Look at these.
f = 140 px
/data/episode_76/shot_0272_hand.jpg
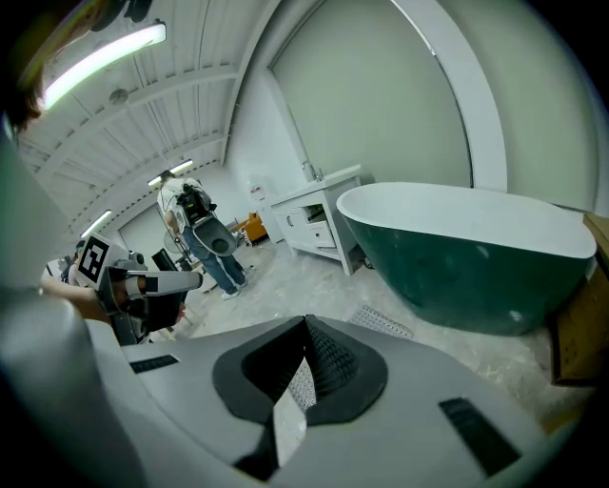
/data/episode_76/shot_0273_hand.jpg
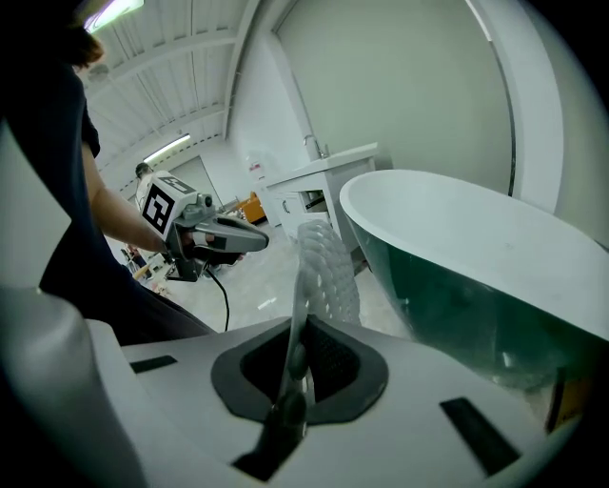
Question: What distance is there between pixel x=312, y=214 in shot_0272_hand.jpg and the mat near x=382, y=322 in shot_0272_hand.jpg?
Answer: about 100.7 cm

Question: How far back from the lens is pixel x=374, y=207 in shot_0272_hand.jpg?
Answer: about 86.7 cm

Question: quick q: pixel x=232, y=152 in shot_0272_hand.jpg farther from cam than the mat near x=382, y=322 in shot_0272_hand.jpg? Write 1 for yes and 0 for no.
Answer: 1

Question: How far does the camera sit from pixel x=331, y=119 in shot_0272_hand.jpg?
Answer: about 112.6 cm

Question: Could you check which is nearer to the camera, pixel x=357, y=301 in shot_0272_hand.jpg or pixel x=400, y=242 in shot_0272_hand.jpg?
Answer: pixel x=400, y=242 in shot_0272_hand.jpg

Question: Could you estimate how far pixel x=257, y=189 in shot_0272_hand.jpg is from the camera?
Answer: about 252.4 cm

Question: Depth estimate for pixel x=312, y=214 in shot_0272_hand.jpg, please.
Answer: about 130.3 cm

